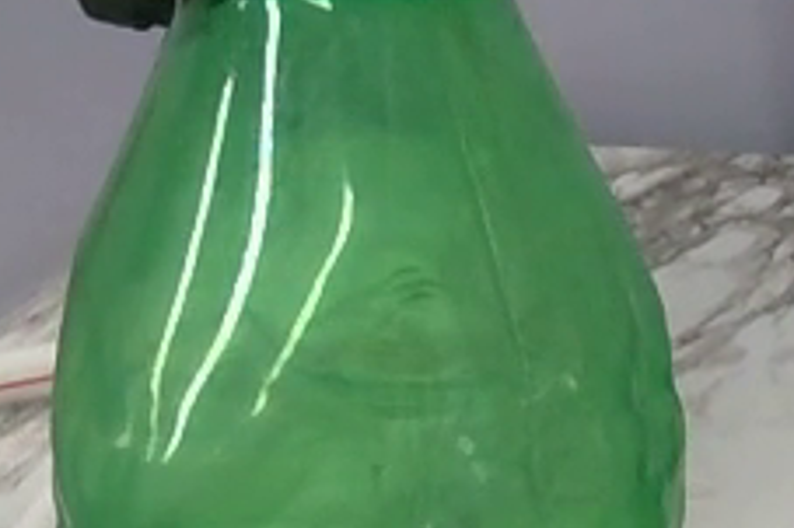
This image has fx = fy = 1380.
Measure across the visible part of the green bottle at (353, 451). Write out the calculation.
Real size ≈ 4.7 cm
Edge pixels: (57, 451), (680, 451)
Apparent size = 680 - 57 = 623 px
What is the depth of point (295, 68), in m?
0.095
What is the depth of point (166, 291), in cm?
9.5
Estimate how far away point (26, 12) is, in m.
0.764
